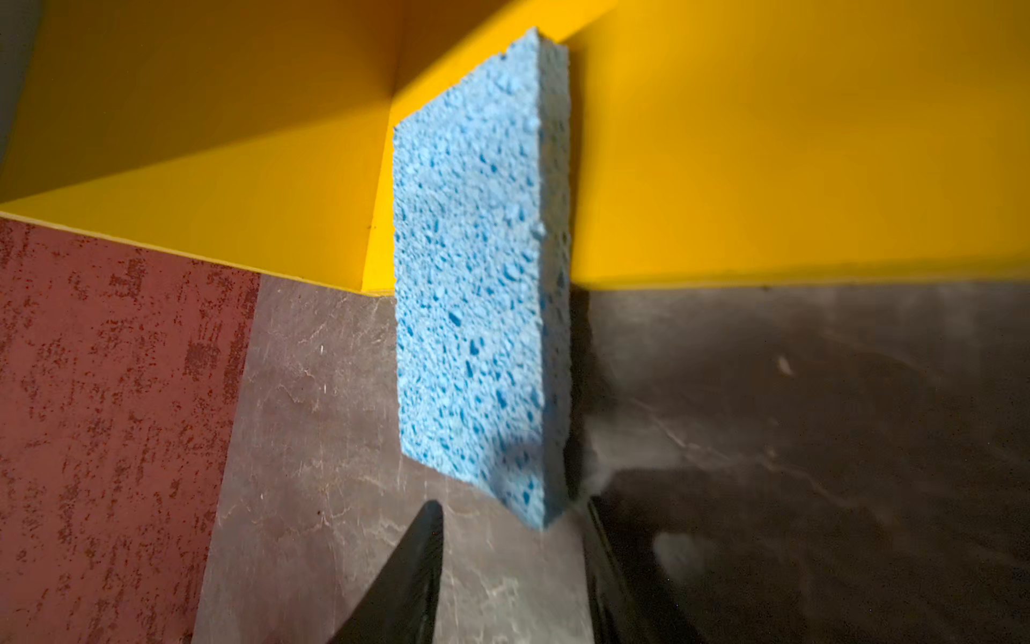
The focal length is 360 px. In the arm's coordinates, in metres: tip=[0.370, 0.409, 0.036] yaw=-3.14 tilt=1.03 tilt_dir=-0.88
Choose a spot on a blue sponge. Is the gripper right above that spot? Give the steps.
Blue sponge: at (480, 148)
Spot straight below the gripper: (516, 515)
Gap right in the picture ≈ 0.003 m
Gap up in the picture ≈ 0.096 m
Picture right, in the arm's axes = (cos(yaw), sin(yaw)) = (cos(-3.14), sin(-3.14)) = (-1.000, -0.002)
Picture up, in the arm's axes = (-sin(yaw), cos(yaw)) = (0.002, -1.000)
Move = gap right * picture right + gap up * picture up = 0.003 * (-1.000, -0.002) + 0.096 * (0.002, -1.000) = (-0.003, -0.096) m
New position = tip + move = (0.370, 0.409) + (-0.003, -0.096) = (0.367, 0.313) m
Distance to move = sqrt((-0.003)^2 + (-0.096)^2) = 0.096 m
Lined up (within 0.02 m)? 0.096 >= 0.02, so no
